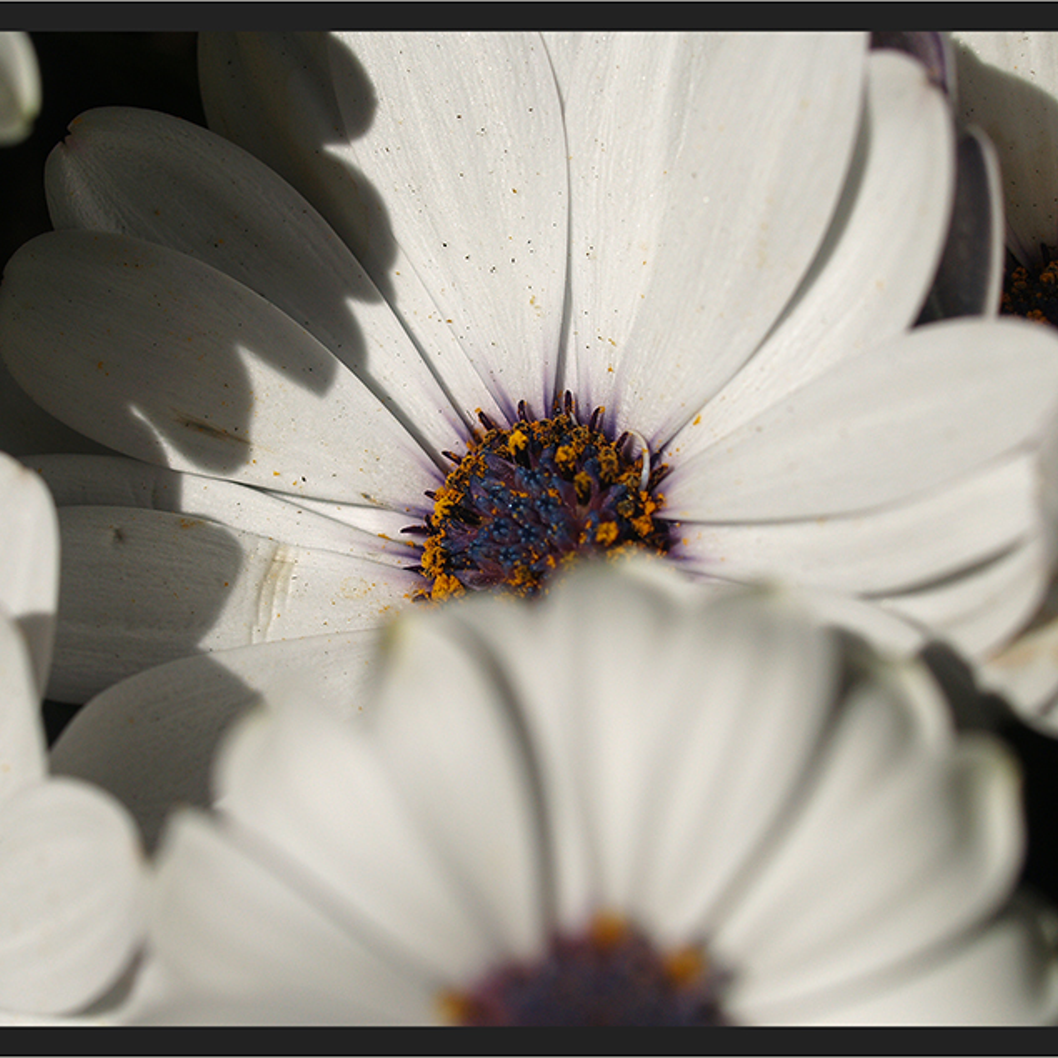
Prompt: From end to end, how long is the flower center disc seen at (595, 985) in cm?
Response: About 1.3cm.

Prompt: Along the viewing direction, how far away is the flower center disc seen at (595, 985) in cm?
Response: About 8.6cm.

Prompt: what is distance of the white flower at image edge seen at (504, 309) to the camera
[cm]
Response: About 12.0cm.

